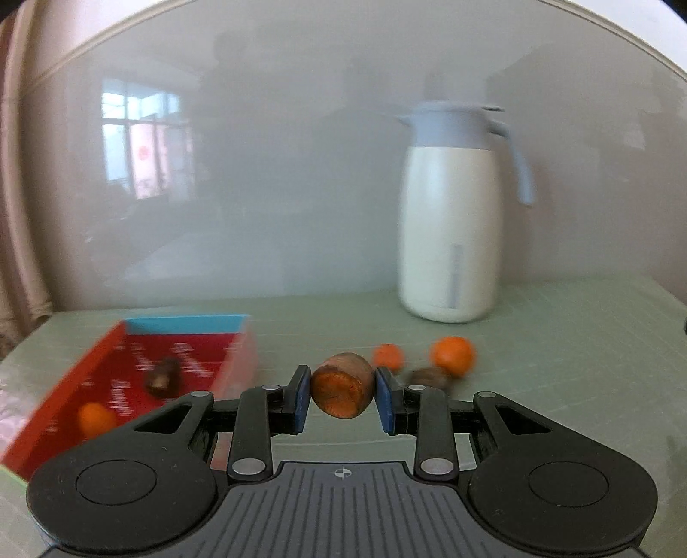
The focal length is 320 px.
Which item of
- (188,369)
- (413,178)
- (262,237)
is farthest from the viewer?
(262,237)

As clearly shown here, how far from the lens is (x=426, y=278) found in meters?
0.368

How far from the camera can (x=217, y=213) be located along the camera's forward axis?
45.8 centimetres

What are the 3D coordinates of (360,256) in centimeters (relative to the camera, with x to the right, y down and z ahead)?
(2.8, -6.1, 48.2)

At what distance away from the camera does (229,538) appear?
0.039 meters

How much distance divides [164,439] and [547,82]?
0.613 metres

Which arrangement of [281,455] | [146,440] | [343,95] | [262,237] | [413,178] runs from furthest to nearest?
[262,237]
[343,95]
[413,178]
[281,455]
[146,440]

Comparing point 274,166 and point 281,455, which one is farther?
point 274,166

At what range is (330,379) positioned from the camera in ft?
0.405

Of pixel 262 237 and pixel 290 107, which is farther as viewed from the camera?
pixel 262 237

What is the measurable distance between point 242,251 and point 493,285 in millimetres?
366

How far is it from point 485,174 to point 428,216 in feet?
0.279

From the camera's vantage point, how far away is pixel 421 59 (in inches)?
14.25

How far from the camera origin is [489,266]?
35.7cm

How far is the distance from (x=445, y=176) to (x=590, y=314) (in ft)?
0.952

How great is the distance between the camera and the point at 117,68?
34.9cm

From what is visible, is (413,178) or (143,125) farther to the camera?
(143,125)

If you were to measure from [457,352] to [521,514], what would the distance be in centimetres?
24.0

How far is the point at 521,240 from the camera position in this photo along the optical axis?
46.4cm

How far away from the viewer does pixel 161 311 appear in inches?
18.25

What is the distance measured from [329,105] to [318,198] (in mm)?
139

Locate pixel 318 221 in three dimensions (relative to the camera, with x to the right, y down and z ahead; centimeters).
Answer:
(-3.4, -11.0, 46.3)

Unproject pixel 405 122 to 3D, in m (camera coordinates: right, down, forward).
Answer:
(0.077, -0.210, 0.341)
